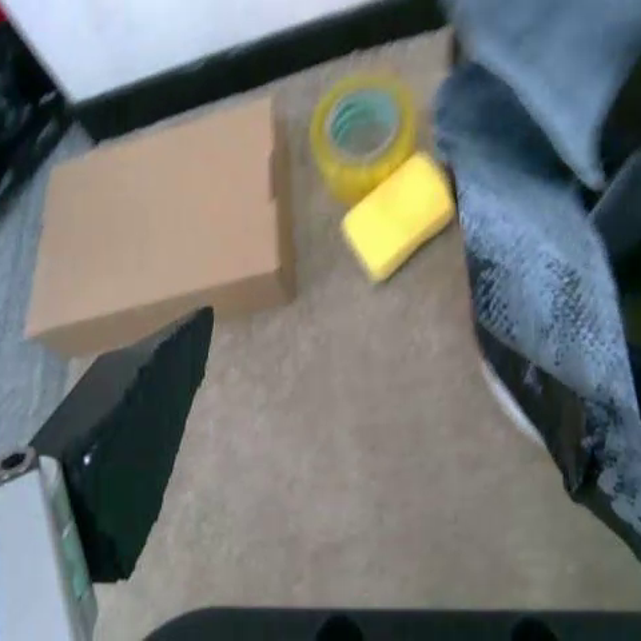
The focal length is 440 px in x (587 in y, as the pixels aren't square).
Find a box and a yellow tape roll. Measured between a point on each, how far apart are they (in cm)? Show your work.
Box: at (168, 221), depth ≈ 47.4 cm
Yellow tape roll: at (365, 119), depth ≈ 51.3 cm
Offset in the image plane ≈ 23.7 cm
Depth offset = 51.3 - 47.4 = 3.9 cm
Straight-line distance = sqrt(offset in the image plane^2 + depth offset^2) = sqrt(23.7^2 + 3.9^2) = 24.0 cm
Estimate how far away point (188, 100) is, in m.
0.593
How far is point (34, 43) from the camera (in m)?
0.511
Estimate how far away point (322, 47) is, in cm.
56.2
